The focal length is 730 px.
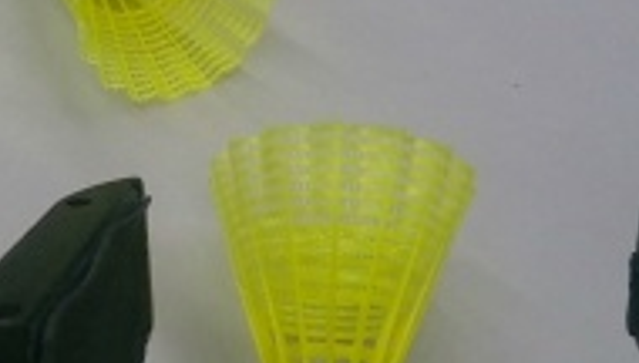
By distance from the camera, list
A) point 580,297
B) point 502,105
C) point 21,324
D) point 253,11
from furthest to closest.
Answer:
1. point 502,105
2. point 253,11
3. point 580,297
4. point 21,324

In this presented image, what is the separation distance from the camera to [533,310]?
202 mm

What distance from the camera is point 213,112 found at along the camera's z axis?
0.739ft

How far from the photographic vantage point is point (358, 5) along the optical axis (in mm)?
272

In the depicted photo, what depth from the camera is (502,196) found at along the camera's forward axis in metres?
0.226

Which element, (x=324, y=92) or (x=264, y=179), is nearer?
(x=264, y=179)

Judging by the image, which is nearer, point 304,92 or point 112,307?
point 112,307

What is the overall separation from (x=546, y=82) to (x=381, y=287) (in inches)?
5.78

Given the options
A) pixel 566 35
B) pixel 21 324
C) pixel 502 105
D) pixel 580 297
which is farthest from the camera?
pixel 566 35

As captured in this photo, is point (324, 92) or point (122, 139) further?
point (324, 92)

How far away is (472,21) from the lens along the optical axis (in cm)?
27.9

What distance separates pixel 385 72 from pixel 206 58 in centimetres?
6.2

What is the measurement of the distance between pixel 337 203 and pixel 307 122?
85 mm

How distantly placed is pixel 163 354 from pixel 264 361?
31 millimetres

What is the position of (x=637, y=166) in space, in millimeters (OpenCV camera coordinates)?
(108, -5, 247)

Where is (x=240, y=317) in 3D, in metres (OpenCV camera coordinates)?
(-0.020, 0.034, 0.184)

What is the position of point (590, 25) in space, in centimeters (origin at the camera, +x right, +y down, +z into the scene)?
(10.9, -6.3, 29.3)

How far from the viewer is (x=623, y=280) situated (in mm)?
215

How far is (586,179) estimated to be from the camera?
238mm

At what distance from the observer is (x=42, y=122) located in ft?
0.690

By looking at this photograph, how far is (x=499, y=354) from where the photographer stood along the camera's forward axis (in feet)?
0.627

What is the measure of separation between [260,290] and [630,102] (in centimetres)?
17.7

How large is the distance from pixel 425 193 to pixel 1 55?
145 mm
